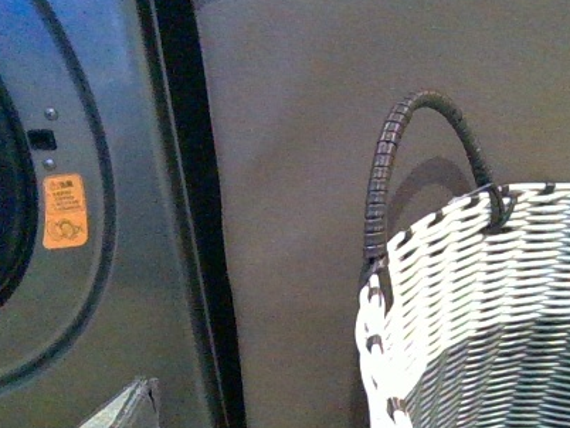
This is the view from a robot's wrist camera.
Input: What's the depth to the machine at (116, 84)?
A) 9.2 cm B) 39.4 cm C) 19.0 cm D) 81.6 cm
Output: B) 39.4 cm
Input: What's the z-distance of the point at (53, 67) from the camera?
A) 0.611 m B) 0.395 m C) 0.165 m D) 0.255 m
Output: B) 0.395 m
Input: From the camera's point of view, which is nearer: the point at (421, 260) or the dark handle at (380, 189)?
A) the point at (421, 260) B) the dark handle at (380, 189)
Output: B) the dark handle at (380, 189)
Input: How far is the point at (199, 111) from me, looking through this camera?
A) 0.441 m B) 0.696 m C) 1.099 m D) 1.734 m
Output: A) 0.441 m
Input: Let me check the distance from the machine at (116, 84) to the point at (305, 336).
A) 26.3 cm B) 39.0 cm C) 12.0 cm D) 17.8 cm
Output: A) 26.3 cm
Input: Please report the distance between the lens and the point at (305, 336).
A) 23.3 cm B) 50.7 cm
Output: B) 50.7 cm
